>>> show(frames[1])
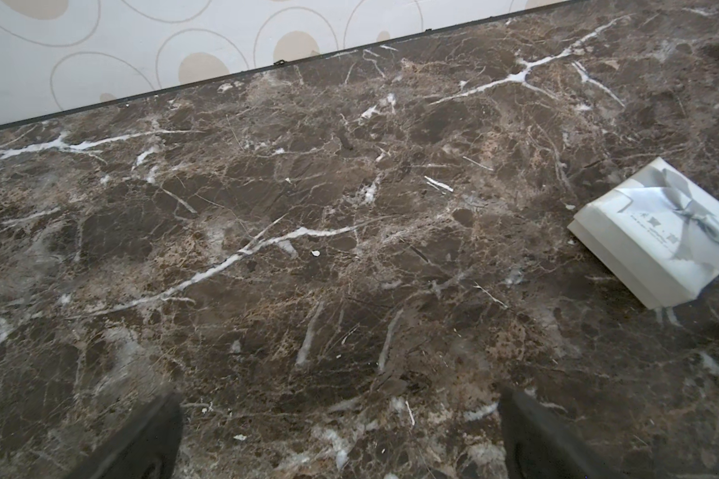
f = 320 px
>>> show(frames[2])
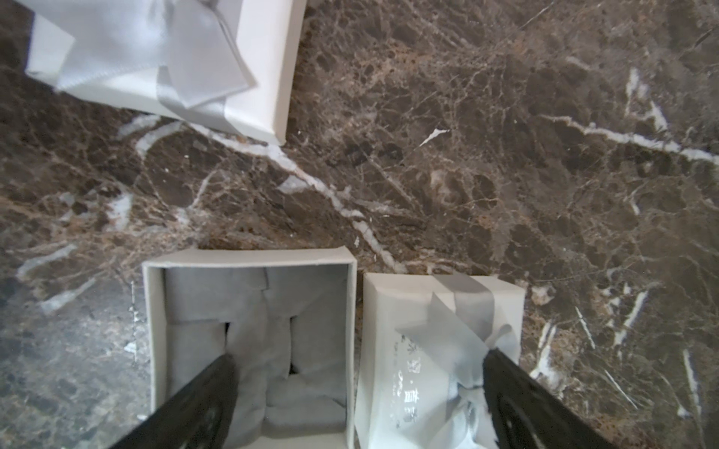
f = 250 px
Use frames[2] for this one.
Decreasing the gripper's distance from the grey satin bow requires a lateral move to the left.
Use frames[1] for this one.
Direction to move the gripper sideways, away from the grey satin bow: left.
